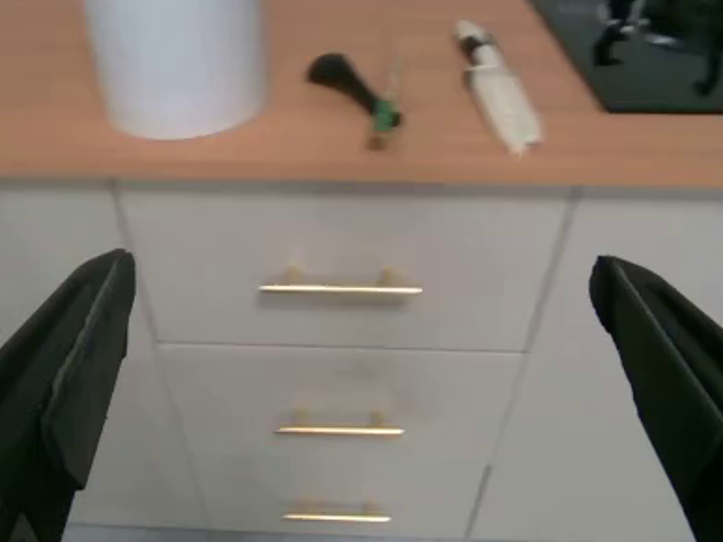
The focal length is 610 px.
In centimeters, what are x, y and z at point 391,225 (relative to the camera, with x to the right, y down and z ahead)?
(2.4, -3.6, 49.4)

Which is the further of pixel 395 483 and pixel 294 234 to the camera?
pixel 395 483

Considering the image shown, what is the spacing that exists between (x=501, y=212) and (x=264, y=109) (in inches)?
8.20

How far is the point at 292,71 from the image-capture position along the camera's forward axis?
555 millimetres

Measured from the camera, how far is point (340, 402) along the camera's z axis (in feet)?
2.111

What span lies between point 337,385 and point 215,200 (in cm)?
24.6

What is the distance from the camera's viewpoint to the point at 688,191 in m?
0.473

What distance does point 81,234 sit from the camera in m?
0.496

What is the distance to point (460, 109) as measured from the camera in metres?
0.509

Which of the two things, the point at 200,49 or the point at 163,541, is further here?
the point at 163,541

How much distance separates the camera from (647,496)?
775 millimetres

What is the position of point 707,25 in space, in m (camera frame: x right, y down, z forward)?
(0.339, -0.242, 0.624)

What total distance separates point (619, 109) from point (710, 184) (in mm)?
98

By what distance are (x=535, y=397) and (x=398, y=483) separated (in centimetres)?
21.6

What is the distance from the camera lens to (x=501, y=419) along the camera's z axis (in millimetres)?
668

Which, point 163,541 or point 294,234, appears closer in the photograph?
point 294,234

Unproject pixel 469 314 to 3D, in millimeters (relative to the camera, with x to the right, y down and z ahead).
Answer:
(98, 40, 561)

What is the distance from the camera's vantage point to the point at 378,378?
62.0cm

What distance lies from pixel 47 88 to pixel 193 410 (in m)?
0.350

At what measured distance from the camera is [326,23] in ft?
2.124

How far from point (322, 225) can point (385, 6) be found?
0.323 metres
